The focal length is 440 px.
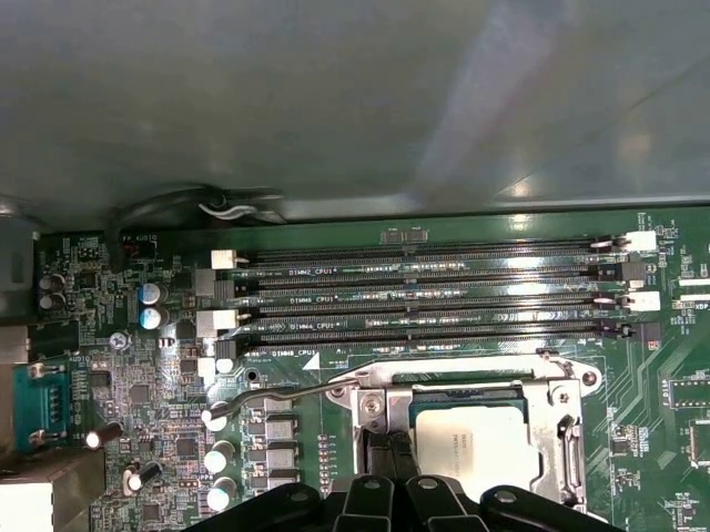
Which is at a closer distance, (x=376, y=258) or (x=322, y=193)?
(x=322, y=193)

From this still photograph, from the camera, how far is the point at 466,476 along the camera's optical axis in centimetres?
15.6

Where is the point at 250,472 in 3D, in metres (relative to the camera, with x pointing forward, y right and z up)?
(0.164, -0.039, -0.075)

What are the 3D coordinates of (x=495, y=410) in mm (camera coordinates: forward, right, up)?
(156, 50, -49)

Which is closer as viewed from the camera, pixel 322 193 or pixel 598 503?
pixel 322 193

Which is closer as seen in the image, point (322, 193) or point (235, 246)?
point (322, 193)

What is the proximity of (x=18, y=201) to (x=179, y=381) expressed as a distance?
82 millimetres

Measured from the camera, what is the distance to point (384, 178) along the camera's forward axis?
0.404 ft

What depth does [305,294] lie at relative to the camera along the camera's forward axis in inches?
6.45

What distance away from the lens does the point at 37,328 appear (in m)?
0.147

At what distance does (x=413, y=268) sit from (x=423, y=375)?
0.040 meters

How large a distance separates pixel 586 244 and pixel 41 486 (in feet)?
0.661

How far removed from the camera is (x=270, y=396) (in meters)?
0.159

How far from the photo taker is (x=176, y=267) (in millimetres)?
167

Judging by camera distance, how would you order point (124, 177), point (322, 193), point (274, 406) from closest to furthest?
point (124, 177), point (322, 193), point (274, 406)

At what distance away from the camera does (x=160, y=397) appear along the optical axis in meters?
0.166

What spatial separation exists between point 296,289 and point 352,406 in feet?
0.156

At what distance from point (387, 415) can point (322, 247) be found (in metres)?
0.065

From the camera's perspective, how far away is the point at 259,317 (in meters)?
0.163

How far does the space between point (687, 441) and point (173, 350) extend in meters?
0.196

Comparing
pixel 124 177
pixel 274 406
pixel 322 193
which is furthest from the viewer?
pixel 274 406

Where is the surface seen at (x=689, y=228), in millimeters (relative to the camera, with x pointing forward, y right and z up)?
(165, 127, 16)

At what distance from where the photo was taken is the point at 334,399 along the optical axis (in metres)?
0.164
